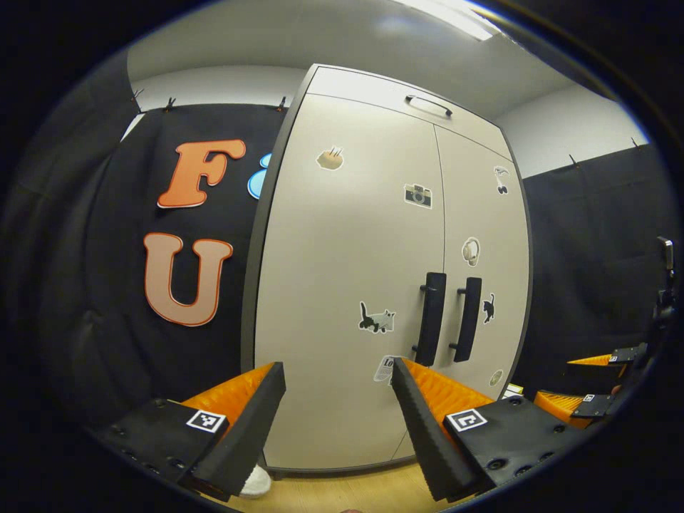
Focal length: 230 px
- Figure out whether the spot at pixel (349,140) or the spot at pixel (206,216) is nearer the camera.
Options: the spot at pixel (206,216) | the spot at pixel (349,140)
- the spot at pixel (349,140)
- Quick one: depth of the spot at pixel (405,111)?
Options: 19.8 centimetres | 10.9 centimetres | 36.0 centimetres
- 36.0 centimetres
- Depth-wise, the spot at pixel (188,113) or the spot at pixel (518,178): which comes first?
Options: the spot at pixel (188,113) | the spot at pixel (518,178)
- the spot at pixel (518,178)
